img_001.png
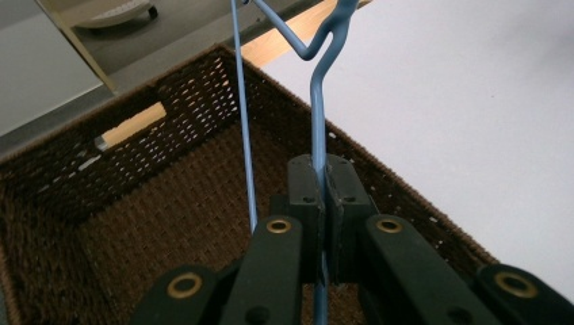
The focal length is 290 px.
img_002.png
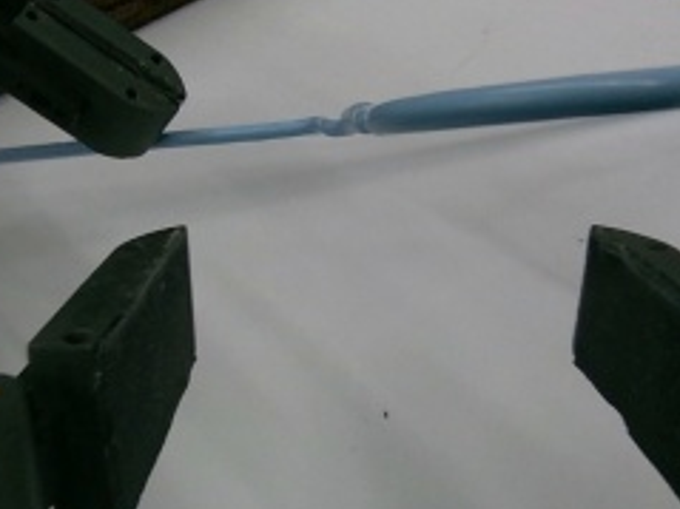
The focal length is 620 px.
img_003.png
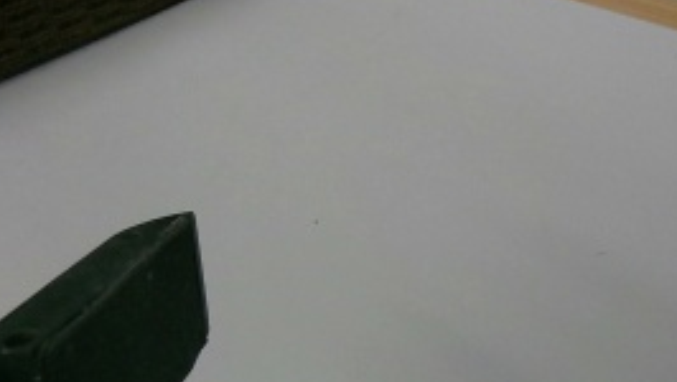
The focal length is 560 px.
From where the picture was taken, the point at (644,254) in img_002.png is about 9.2 cm away.
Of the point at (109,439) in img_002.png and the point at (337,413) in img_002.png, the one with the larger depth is the point at (337,413) in img_002.png.
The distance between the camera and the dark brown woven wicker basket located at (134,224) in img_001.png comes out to 34.6 cm.
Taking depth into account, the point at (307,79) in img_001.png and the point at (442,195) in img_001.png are 25.6 cm apart.
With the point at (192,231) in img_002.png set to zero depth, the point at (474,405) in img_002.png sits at -6.2 cm.
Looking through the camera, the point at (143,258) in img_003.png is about 7.9 cm away.
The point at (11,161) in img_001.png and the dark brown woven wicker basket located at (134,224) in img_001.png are 13.0 cm apart.
